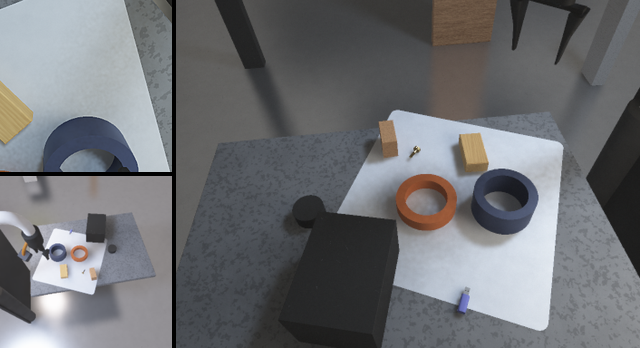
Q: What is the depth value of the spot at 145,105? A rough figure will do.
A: approximately 0.35m
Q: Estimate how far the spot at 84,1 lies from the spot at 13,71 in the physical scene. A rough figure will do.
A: approximately 0.11m
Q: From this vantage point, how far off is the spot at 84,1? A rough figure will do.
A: approximately 0.30m
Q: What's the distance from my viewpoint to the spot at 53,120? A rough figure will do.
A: approximately 0.34m
